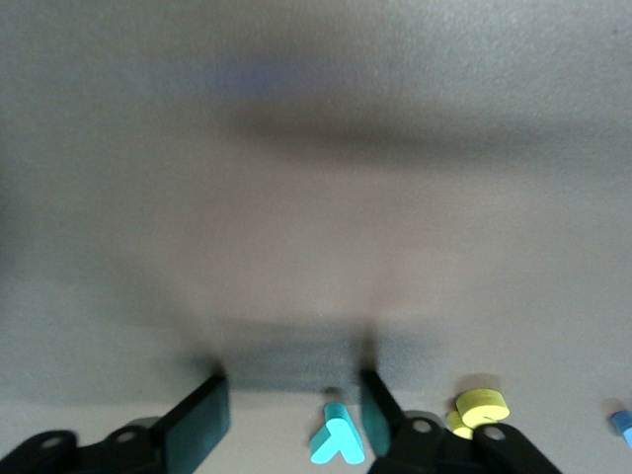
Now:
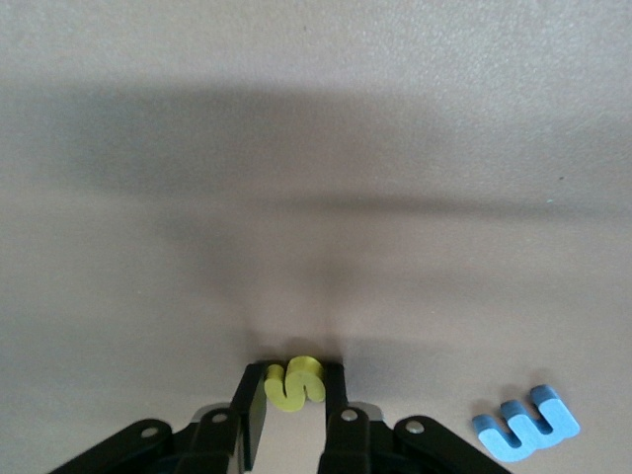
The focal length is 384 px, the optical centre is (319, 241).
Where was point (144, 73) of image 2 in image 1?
[403, 77]
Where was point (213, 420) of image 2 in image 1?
on the gripper
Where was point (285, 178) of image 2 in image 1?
[526, 202]
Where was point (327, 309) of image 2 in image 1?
[517, 327]
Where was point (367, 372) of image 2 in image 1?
[532, 380]
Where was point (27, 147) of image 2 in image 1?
[224, 160]
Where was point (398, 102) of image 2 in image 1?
out of view
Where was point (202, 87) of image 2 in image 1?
[469, 98]
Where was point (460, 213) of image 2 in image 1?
out of view
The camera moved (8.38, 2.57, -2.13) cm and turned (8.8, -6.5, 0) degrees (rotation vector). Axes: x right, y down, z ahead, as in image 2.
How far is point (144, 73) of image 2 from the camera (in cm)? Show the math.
Same point in image 1: (403, 77)
Lens distortion: small
Corrected for the turn = (403, 77) rotated by (-8.8, 6.5, 0) degrees = (444, 139)
Disparity in x = 444 − 144 = 300 px
Pixels from centre = 444 − 319 = 125 px
Depth = (focal length × move right − pixels from centre × move ahead) / disparity = (384 × 8.38 − 125 × (-2.13)) / 300 = (3217.92 − (-266.25)) / 300 = 3484.17 / 300 = 11.6 cm
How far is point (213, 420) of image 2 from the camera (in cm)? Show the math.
Same point in image 1: it moves with the camera, so can't triangulate
Depth ≈ 11.6 cm
